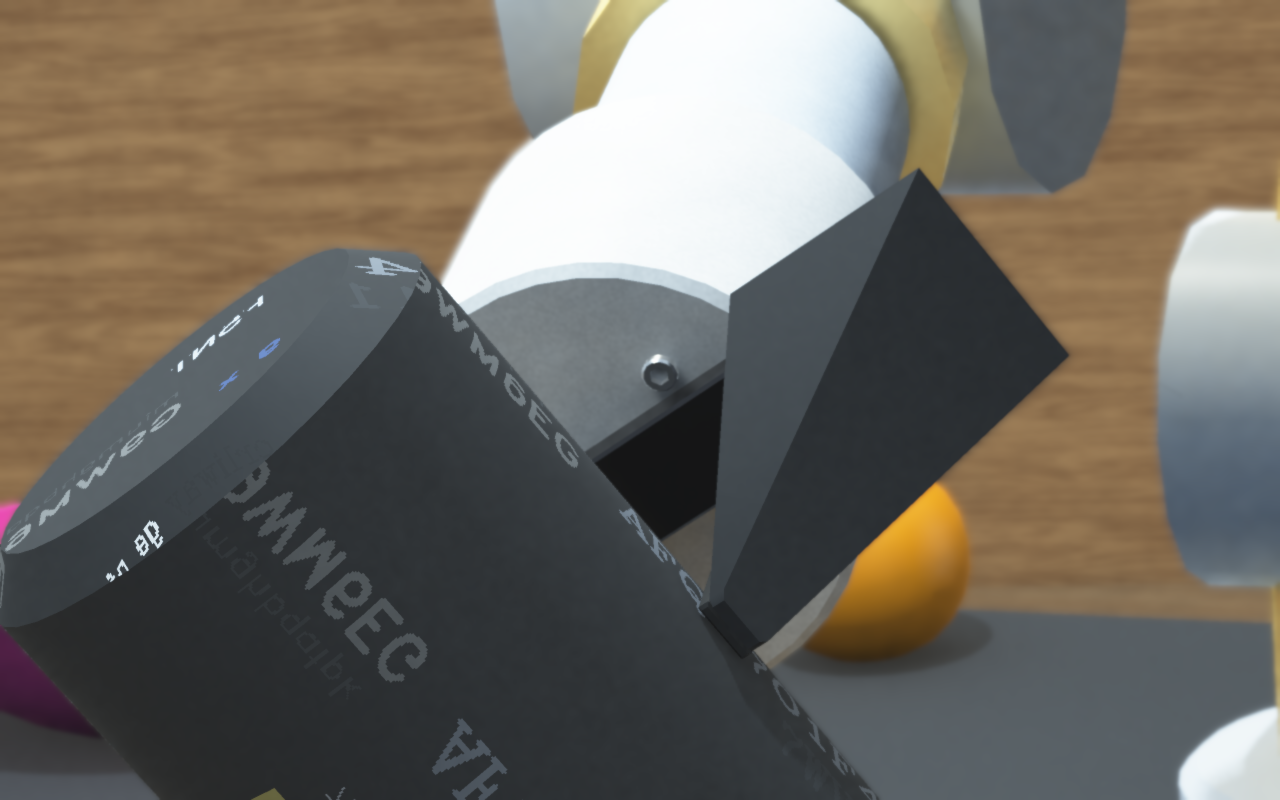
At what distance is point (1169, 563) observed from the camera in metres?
4.358

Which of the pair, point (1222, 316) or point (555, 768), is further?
point (1222, 316)

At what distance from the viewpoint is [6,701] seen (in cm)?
112.9

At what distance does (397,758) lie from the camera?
0.474m

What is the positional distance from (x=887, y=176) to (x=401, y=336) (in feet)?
0.650

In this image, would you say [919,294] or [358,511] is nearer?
[358,511]

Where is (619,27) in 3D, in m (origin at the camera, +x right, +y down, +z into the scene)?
(-0.003, -0.062, 0.693)

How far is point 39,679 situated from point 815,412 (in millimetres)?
626

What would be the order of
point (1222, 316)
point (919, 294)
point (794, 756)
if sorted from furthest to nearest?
point (1222, 316) → point (919, 294) → point (794, 756)

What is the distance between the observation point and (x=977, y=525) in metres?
4.394

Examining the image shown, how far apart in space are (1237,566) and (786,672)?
0.879 feet

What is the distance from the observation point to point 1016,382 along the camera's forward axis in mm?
540

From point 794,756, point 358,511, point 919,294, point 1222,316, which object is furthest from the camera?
point 1222,316

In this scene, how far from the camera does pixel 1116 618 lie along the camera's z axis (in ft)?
3.912

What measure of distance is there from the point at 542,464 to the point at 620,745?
34mm

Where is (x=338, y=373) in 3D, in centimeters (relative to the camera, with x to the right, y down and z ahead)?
(-3.4, -0.3, 47.1)

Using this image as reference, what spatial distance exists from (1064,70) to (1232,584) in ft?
0.730

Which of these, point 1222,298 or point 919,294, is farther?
point 1222,298

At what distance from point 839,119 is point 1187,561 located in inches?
11.65

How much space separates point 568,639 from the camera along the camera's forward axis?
48.0cm

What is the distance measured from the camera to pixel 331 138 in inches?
175.31

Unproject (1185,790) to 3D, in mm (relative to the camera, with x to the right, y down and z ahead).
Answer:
(122, 87, 937)

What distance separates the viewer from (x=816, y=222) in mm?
593
